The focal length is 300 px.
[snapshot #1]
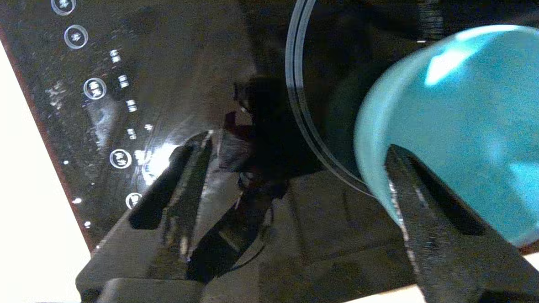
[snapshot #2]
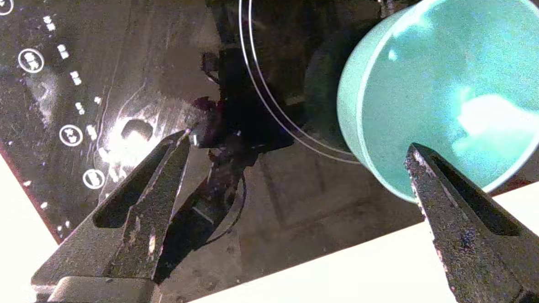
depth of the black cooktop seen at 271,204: 0.22 m
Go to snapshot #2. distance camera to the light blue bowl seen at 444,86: 0.20 m
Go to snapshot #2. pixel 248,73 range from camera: 0.19 m
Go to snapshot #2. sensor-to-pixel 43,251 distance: 0.20 m
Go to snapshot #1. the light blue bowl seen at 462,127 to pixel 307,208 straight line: 0.11 m
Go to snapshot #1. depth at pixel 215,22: 0.18 m
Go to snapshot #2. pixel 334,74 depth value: 0.20 m
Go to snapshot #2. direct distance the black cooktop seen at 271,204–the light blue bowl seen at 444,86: 0.14 m
